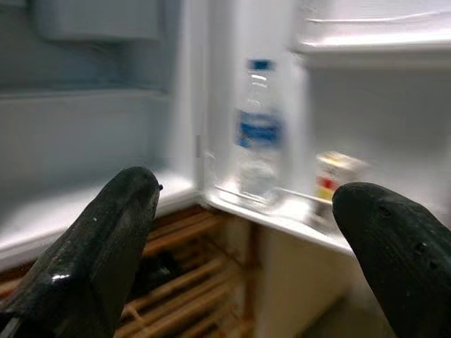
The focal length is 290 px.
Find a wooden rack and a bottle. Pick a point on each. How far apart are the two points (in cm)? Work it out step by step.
Wooden rack: pixel (193, 305), depth ≈ 59.7 cm
Bottle: pixel (258, 137), depth ≈ 39.7 cm
Gap across the image ≈ 35.4 cm
Depth gap = 59.7 - 39.7 = 20.0 cm
Straight-line distance = √(gap across the image² + depth gap²) = √(35.4² + 20.0²) = 40.7 cm
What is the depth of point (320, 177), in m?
0.366
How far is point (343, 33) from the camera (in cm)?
35.8
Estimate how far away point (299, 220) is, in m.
0.413
